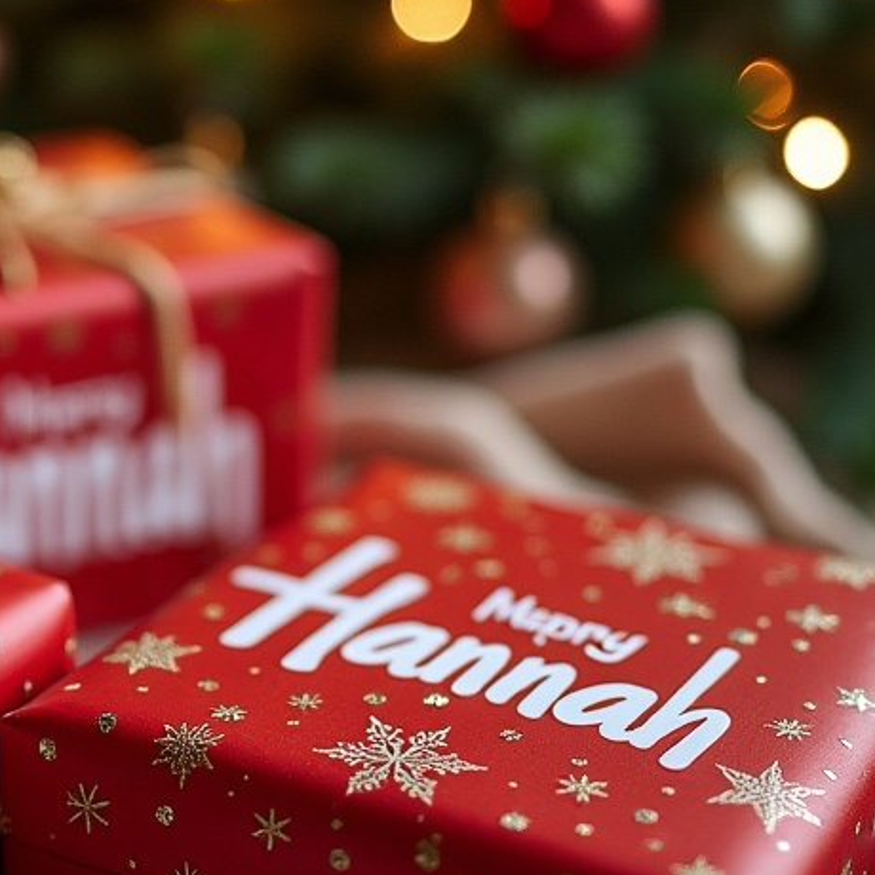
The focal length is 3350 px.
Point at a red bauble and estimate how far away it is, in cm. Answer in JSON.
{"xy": [583, 10], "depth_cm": 126.5}
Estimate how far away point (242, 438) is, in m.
1.132
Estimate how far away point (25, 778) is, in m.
0.920
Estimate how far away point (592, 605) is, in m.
0.975
